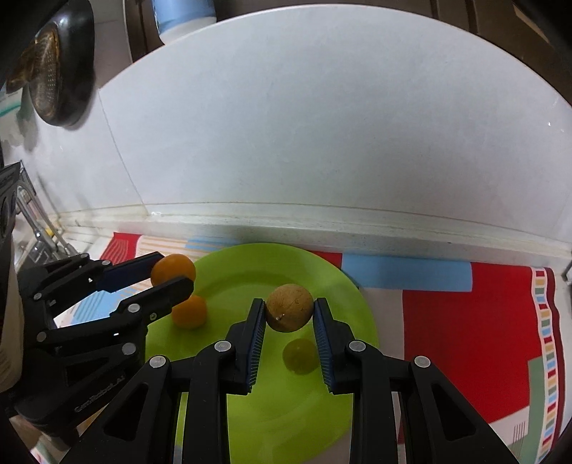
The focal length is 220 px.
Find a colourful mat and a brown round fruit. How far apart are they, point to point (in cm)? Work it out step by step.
Colourful mat: pixel (465, 339), depth ≈ 14.8 cm
Brown round fruit: pixel (289, 312), depth ≈ 10.0 cm
Offset across the image ≈ 18.1 cm
Depth offset = 14.8 − 10.0 = 4.8 cm
Straight-line distance = √(offset across the image² + depth offset²) = √(18.1² + 4.8²) = 18.7 cm
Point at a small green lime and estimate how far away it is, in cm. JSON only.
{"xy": [299, 356], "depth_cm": 15.5}
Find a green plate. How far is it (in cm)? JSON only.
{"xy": [286, 410], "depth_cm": 13.4}
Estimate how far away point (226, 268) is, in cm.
22.6
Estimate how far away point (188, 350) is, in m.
0.175
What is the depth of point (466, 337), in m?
0.149
